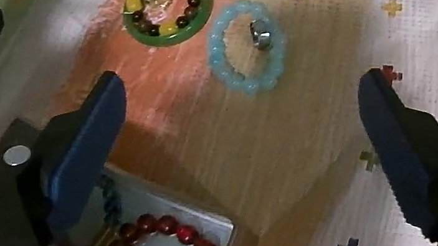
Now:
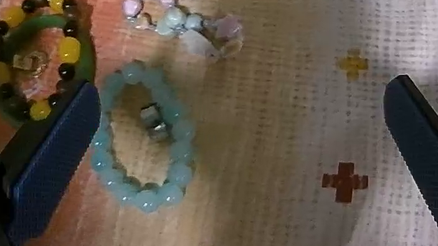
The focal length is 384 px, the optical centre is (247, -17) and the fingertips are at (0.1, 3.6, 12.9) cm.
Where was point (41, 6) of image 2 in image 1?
out of view
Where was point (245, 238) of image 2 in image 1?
[319, 111]
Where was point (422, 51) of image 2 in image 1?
[437, 0]
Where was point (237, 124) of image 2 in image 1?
[315, 38]
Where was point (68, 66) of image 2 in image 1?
out of view
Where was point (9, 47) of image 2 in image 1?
out of view
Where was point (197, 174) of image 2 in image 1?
[287, 69]
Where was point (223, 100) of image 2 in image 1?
[307, 24]
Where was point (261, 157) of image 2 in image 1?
[332, 60]
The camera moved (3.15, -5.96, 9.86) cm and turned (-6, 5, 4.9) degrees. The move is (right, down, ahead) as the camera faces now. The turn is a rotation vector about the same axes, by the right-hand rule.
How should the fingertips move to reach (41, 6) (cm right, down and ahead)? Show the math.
Match in image 1: out of view, so can't triangulate
Depth ≈ 22.3 cm
Right of the camera ≈ -13.4 cm
Down from the camera ≈ 1.5 cm
From the fingertips = (right, down, depth) − fingertips = (-13.4, 1.5, 22.3) − (0.1, 3.6, 12.9) = (-13.5, -2.1, 9.4) cm
Is that point where the fingertips would close? no
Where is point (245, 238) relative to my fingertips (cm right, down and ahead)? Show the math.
Match in image 1: (319, 111)
Lens distortion: too large to triangulate
Depth ≈ 14.2 cm
Right of the camera ≈ -0.1 cm
Down from the camera ≈ 11.3 cm
From the fingertips = (right, down, depth) − fingertips = (-0.1, 11.3, 14.2) − (0.1, 3.6, 12.9) = (-0.2, 7.7, 1.3) cm
Is that point where the fingertips would close? no
